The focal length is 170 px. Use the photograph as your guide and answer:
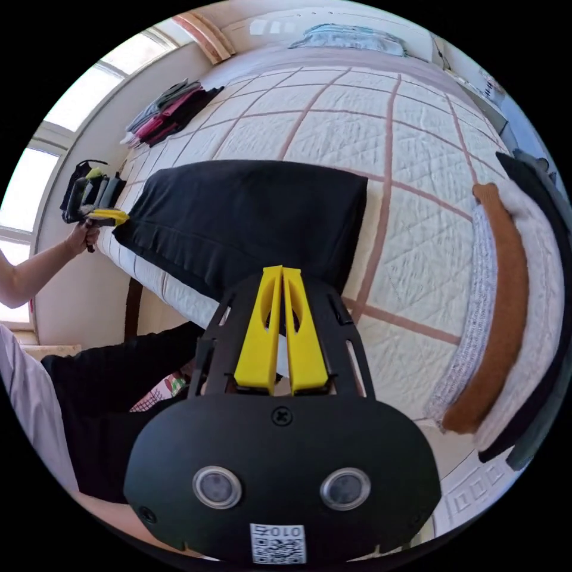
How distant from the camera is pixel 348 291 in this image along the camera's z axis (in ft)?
0.631

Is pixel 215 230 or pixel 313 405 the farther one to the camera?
pixel 215 230

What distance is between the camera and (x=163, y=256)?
270 millimetres

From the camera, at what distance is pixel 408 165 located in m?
0.176

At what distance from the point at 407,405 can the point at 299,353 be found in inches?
8.77

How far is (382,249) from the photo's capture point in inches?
7.21

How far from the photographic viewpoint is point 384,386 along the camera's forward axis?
0.171m

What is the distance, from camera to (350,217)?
175 millimetres

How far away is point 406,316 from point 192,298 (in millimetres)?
334

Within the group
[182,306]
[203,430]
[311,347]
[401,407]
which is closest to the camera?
[203,430]

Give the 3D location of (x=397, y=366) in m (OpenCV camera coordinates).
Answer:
(0.138, 0.093, 0.168)

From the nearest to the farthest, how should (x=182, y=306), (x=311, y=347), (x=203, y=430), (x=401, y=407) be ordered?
1. (x=203, y=430)
2. (x=311, y=347)
3. (x=401, y=407)
4. (x=182, y=306)

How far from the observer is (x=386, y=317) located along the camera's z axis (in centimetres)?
17.7

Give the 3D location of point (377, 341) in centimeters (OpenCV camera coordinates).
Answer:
(10.9, 6.1, 17.8)

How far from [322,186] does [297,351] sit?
0.670ft

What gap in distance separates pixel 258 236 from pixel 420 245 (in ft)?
0.695

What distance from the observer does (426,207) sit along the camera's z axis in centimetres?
16.8

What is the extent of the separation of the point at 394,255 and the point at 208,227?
10.47 inches

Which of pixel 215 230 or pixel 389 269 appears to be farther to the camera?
pixel 215 230

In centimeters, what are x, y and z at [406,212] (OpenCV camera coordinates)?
(16.2, -10.7, 17.7)

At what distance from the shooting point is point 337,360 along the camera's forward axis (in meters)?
0.066

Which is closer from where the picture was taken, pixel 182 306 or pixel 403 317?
pixel 403 317
